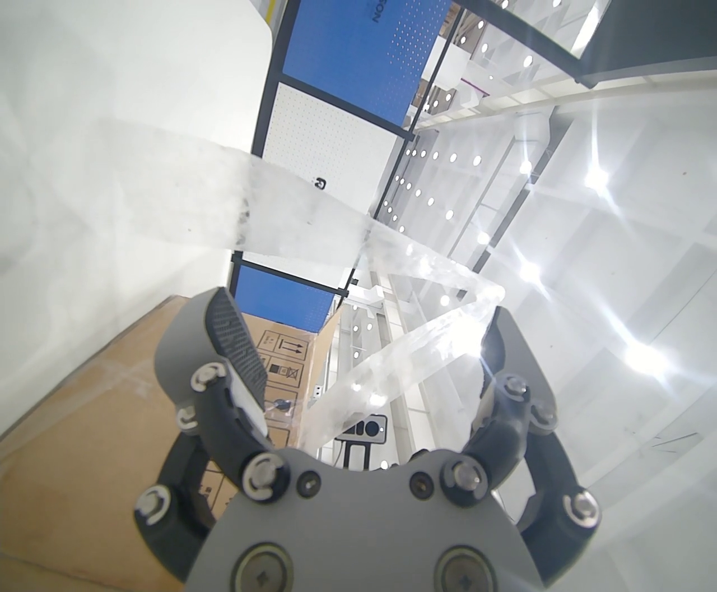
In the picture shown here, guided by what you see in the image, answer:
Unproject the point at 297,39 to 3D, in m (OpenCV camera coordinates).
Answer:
(-0.458, -1.711, 1.692)

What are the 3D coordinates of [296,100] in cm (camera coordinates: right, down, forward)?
(-49.5, -139.3, 185.8)

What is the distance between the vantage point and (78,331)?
16.2 cm

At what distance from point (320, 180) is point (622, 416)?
5.759 m

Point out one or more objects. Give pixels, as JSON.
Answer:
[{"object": "tape", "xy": [303, 217]}]

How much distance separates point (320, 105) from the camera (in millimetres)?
1879

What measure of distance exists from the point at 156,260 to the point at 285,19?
2.297 meters

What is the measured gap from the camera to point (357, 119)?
193.3 centimetres

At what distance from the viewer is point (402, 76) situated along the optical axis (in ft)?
5.976

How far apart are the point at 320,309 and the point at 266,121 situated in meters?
1.644

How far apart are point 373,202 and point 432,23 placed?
1263mm

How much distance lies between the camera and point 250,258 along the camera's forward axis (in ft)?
7.946

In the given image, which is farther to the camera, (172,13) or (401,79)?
(401,79)

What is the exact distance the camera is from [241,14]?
21.2 centimetres

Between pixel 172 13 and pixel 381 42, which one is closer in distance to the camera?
pixel 172 13

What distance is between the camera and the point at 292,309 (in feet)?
8.786

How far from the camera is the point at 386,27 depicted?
168.4cm

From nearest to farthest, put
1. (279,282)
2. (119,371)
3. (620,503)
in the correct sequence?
(119,371)
(279,282)
(620,503)
